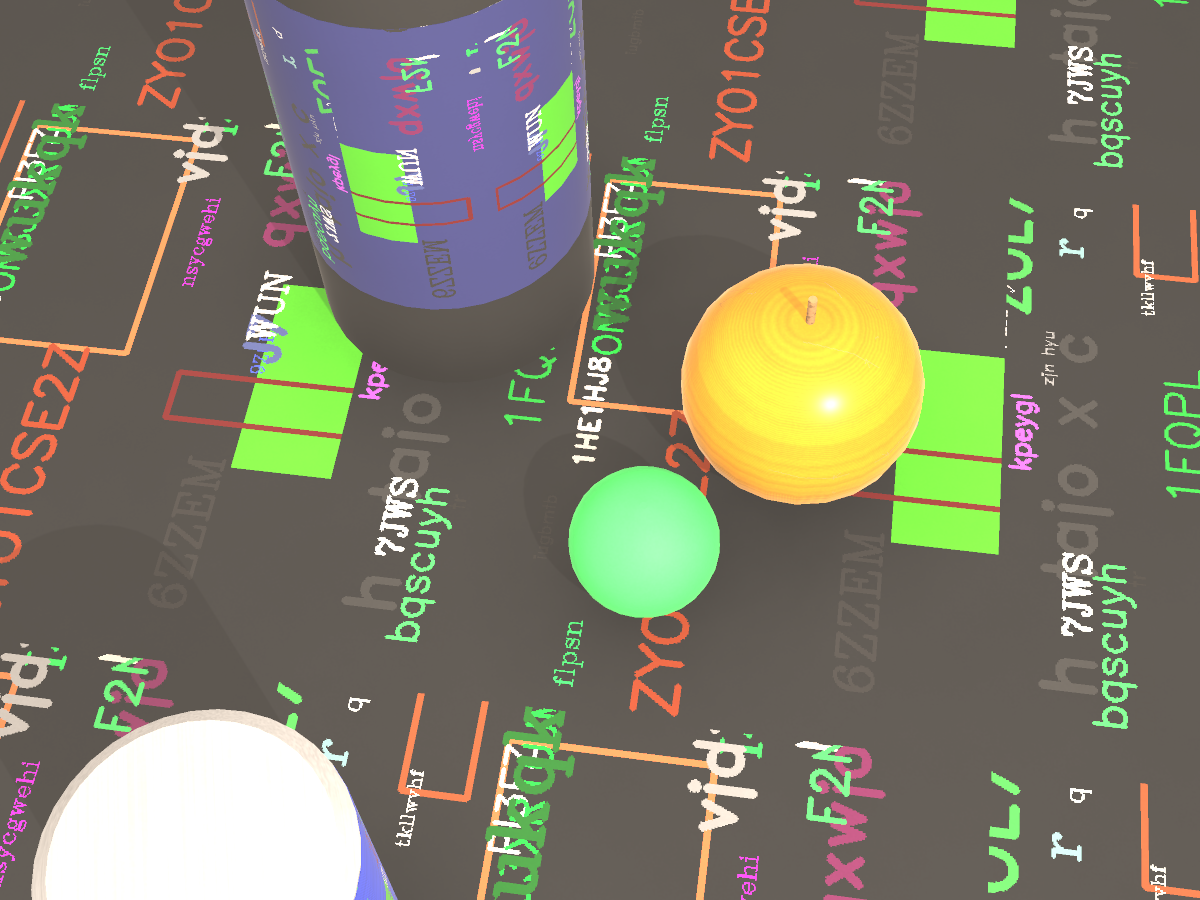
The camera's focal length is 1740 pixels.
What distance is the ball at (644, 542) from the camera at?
18.5 inches
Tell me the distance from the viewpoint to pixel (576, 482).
20.7 inches
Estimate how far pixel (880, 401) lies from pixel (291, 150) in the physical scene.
7.0 inches
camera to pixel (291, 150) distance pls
19.0 inches
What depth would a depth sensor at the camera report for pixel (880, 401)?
18.7 inches
